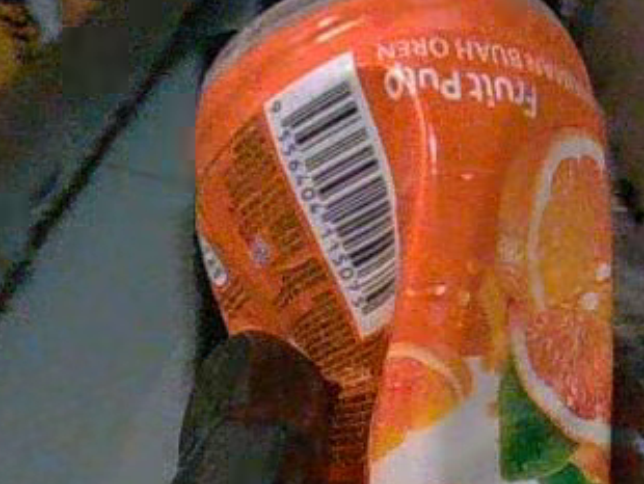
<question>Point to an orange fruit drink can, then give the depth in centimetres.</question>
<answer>(426, 242), 8.1 cm</answer>
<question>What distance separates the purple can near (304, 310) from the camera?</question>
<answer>not in the image</answer>
